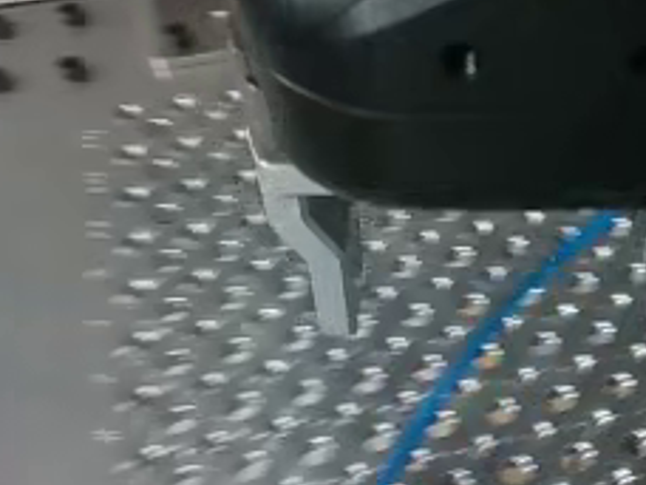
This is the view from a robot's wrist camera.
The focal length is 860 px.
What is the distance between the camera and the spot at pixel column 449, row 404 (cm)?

27.4 cm

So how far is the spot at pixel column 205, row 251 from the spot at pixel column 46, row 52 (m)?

0.120 m

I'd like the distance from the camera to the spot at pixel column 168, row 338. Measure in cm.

29.5 cm

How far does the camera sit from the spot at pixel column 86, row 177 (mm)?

334 mm

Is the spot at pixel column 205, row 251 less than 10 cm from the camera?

no

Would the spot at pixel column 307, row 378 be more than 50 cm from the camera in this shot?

no

